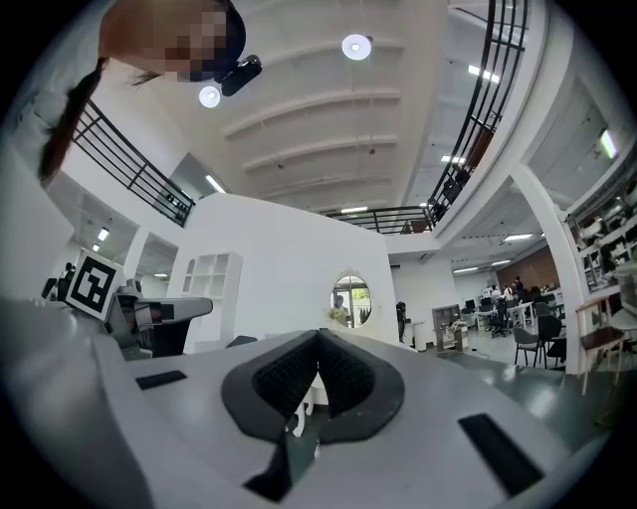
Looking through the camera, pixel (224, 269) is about 180.4 centimeters away.
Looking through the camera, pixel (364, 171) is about 504.3 centimeters away.
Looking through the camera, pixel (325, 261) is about 175.7 centimeters away.
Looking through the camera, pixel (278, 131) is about 380.3 centimeters away.
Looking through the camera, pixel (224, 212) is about 258.6 centimeters away.
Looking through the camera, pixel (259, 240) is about 210.7 centimeters away.
